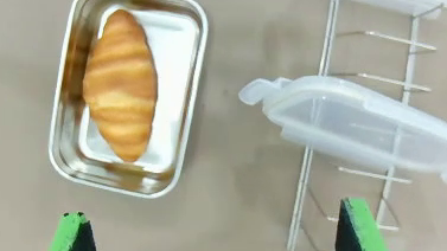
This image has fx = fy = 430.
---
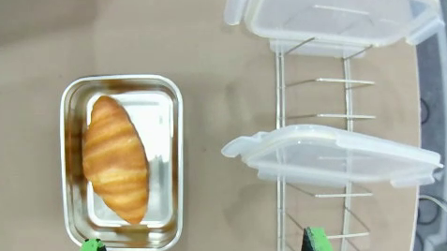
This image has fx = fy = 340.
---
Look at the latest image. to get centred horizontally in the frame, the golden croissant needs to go right.
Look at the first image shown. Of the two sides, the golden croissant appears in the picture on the left.
